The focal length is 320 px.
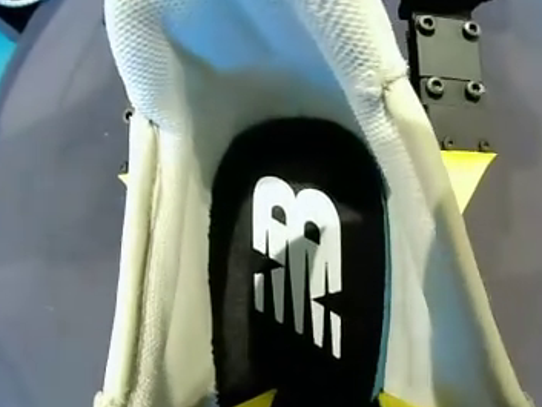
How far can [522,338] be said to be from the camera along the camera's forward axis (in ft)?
0.337

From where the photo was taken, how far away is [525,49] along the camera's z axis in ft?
0.457

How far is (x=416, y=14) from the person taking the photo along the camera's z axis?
0.079m

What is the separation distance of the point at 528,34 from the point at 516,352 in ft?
0.650

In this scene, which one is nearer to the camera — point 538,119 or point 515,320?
point 515,320

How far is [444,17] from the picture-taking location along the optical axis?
7.6 cm

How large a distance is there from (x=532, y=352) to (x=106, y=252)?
0.226 metres

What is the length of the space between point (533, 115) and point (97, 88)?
281mm

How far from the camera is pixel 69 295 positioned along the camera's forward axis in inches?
6.64

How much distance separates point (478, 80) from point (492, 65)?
0.103 m

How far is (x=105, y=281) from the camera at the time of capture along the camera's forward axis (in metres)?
0.163

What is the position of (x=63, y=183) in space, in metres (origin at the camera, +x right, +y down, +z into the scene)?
(-0.145, -0.022, 0.192)

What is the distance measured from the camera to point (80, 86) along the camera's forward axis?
21.7 centimetres

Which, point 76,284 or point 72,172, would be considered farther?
point 72,172

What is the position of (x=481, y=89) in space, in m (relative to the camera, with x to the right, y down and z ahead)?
(0.056, -0.036, 0.074)

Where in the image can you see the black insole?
(298, 264)

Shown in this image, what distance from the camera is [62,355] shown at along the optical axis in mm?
162

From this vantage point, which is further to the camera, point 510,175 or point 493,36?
point 493,36
